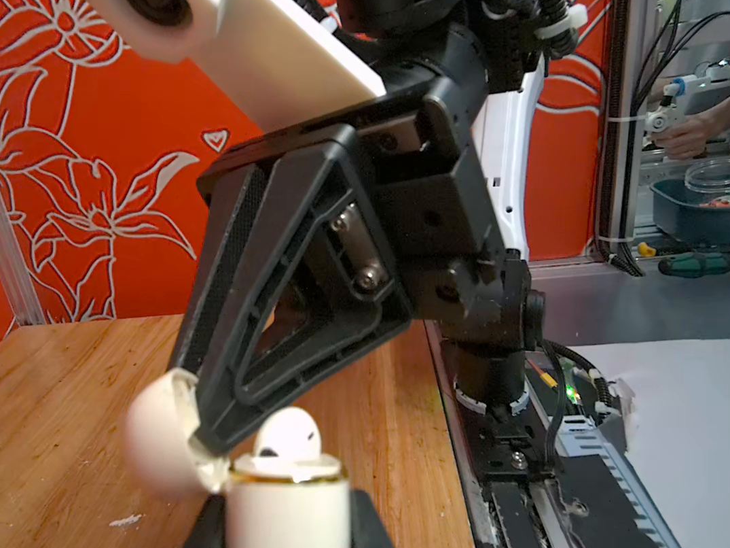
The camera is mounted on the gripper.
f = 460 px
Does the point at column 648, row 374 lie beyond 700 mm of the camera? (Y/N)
N
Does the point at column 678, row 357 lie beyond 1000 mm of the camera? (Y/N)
N
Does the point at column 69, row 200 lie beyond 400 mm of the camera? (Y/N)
Y
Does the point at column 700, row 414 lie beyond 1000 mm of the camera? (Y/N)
N
